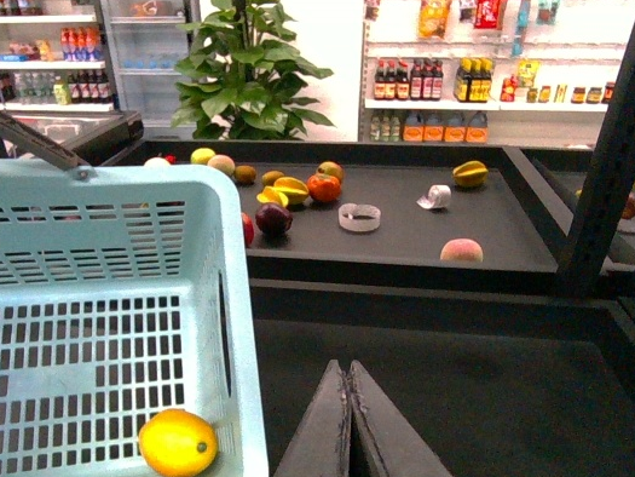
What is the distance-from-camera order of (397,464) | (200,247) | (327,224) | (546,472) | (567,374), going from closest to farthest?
(397,464) < (200,247) < (546,472) < (567,374) < (327,224)

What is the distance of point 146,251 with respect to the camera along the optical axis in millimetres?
484

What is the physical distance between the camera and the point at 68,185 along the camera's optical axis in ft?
1.248

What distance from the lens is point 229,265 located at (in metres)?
0.382

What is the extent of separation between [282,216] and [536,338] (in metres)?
0.578

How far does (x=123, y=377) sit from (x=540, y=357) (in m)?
0.599

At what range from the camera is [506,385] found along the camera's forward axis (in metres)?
0.692

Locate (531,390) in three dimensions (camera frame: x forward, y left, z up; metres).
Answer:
(0.683, -0.302, -0.215)

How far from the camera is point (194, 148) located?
156.9 cm

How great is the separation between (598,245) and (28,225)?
30.19 inches

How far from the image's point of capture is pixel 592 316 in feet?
2.505

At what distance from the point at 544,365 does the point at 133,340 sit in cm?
58.9

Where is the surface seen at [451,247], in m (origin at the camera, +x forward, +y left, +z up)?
(0.970, -0.265, -0.019)

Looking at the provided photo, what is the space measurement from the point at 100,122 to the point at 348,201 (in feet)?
2.590

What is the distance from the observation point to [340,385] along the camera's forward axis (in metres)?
0.088

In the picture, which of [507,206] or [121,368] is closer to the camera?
[121,368]

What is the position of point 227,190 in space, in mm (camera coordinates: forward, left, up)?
(411, 77, 41)

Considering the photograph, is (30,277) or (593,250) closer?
(30,277)

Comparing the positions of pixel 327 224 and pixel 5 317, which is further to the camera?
pixel 327 224

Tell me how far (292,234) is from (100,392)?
0.663 metres

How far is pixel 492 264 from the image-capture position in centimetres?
85.4

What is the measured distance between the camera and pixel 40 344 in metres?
0.493

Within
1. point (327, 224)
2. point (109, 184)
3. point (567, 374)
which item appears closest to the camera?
point (109, 184)
